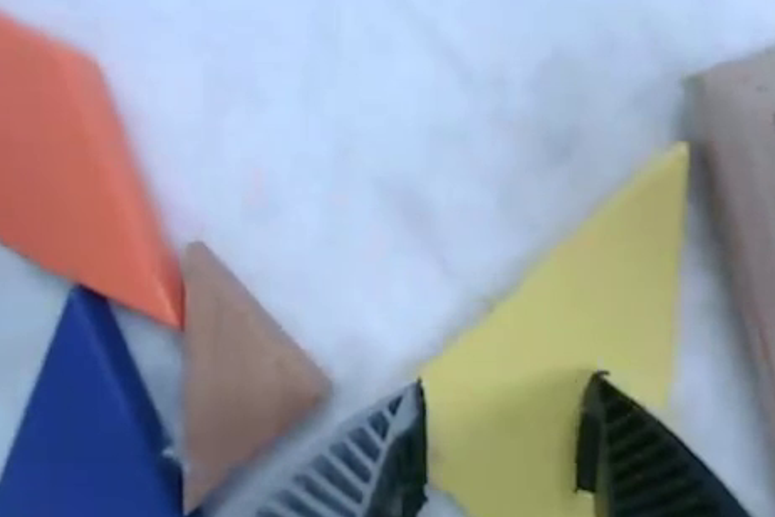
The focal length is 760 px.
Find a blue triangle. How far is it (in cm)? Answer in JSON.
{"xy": [78, 460], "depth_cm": 12.9}
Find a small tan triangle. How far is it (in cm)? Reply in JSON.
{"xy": [237, 368], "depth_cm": 12.8}
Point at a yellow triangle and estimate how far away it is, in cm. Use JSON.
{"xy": [596, 318], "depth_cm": 13.0}
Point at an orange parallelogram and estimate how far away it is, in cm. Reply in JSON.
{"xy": [51, 150], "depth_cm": 12.1}
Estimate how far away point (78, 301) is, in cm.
12.6
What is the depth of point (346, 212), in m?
0.13
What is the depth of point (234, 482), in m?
0.14
